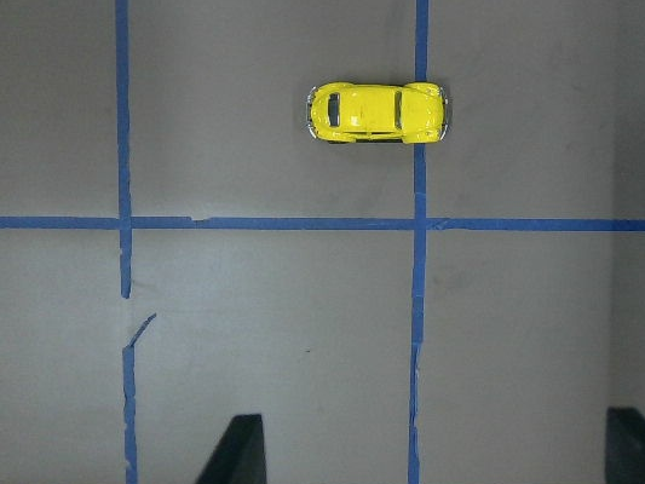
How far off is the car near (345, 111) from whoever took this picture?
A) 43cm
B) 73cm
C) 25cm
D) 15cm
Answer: A)
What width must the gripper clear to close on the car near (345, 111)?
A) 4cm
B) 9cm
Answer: A)
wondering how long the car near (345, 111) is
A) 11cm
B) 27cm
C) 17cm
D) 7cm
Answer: A)
